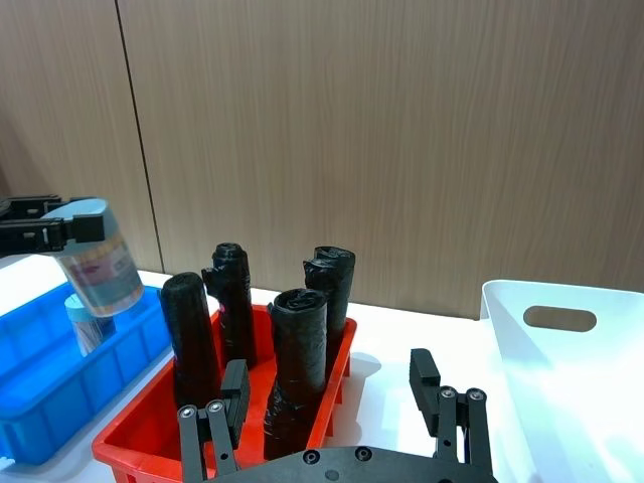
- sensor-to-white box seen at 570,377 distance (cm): 47
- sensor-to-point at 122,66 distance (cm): 63
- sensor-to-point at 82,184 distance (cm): 74
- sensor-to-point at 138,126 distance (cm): 66
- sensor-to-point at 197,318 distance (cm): 37
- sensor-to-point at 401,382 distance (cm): 48
